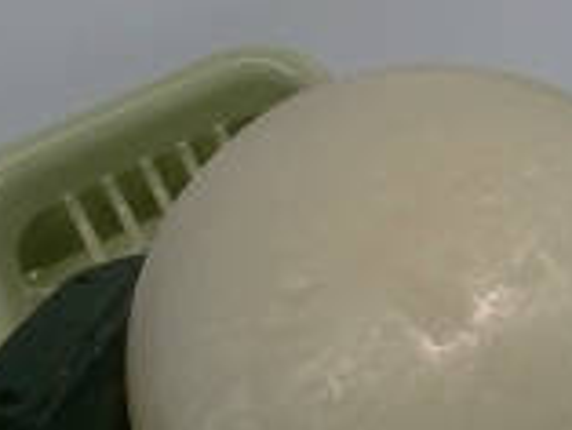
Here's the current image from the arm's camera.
Range to the pale green slatted dish @ (100, 194)?
[A] 0.08 m [B] 0.17 m [C] 0.04 m [D] 0.36 m
B
How far off is the cream-white ball @ (446, 377) from whoever took this picture?
[A] 0.10 m [B] 0.07 m [C] 0.15 m
B
Let me check the distance from the cream-white ball @ (446, 377) to the point at (103, 358).
[A] 0.07 m [B] 0.02 m [C] 0.03 m
C
How much distance separates the camera from the point at (158, 286)?
[A] 0.12 m [B] 0.08 m
B
How far are the pale green slatted dish @ (100, 194) and the point at (231, 344) from each other?
[A] 0.21 m [B] 0.11 m
B
